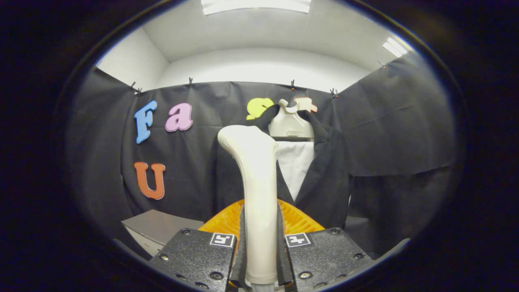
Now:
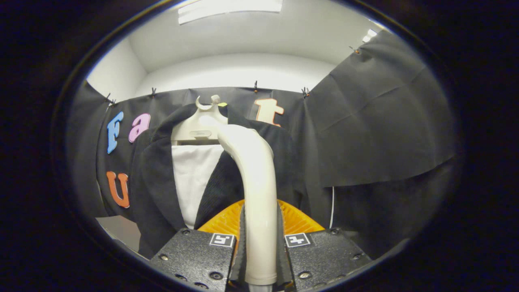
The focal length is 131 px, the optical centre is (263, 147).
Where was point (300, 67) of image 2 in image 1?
[327, 68]
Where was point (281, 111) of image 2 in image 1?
[315, 109]
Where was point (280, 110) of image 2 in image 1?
[314, 108]
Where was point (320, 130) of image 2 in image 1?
[346, 129]
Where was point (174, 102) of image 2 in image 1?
[218, 94]
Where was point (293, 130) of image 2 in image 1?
[325, 126]
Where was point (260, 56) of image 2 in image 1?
[291, 53]
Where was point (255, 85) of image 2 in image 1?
[292, 83]
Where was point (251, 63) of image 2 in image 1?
[284, 60]
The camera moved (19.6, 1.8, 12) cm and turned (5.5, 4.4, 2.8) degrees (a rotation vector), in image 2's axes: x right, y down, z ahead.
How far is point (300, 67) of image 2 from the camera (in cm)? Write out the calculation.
Match in image 1: (327, 68)
Lens distortion: too large to triangulate
Depth ≈ 110.0 cm
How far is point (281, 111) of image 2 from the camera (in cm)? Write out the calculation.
Match in image 1: (315, 109)
Lens distortion: too large to triangulate
Depth ≈ 87.1 cm
